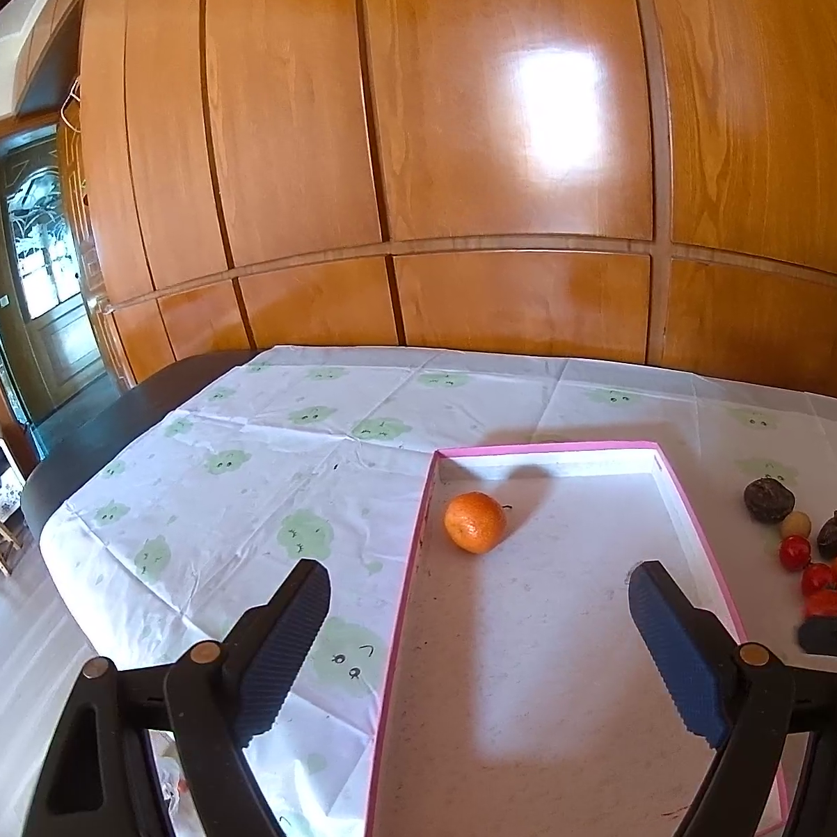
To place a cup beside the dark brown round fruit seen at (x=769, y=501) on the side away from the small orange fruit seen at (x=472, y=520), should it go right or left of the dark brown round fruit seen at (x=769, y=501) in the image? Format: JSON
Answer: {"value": "right"}
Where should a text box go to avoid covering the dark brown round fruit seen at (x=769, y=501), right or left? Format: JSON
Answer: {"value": "left"}
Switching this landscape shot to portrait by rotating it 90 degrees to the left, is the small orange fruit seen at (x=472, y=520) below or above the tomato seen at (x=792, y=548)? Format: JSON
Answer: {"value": "below"}
